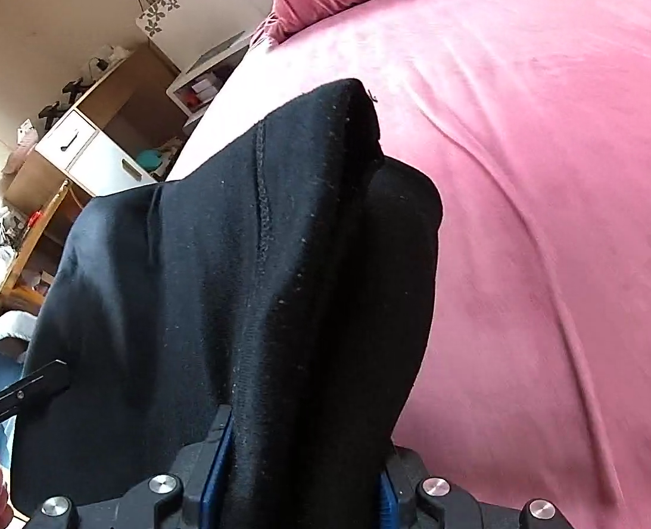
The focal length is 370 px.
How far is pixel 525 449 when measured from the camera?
0.467 feet

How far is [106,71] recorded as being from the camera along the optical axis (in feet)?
5.027

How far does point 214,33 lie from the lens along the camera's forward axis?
146.3cm

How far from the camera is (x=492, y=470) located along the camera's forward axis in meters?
0.144

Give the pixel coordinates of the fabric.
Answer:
[276,272]

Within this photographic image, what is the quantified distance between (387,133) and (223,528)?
34.3 cm

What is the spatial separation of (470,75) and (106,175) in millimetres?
1451

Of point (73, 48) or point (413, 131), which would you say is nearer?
point (413, 131)

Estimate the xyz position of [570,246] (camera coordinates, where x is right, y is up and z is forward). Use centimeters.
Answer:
(15.1, 1.7, 19.0)

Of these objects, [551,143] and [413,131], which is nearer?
[551,143]

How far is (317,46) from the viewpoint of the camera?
2.100 feet

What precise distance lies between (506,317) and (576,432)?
75mm

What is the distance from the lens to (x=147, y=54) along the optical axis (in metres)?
1.572

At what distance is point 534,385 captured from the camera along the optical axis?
0.158 m

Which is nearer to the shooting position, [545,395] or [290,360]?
[290,360]

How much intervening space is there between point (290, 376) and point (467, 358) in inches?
5.38

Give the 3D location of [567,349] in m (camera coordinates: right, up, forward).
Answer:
(0.129, -0.039, 0.160)

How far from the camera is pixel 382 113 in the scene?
36.8cm
